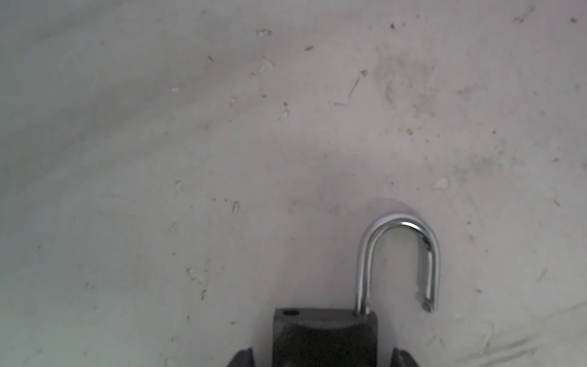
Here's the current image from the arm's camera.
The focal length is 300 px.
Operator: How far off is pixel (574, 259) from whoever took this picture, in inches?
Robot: Around 3.3 in.
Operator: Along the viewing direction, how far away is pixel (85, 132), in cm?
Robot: Around 11.4 cm.
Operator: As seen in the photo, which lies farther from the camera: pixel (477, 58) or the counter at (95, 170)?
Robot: The counter at (95, 170).
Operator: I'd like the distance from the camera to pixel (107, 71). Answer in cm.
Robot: Around 11.4 cm.
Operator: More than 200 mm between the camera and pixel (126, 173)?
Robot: No.
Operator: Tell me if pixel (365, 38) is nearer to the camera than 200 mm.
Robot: Yes.
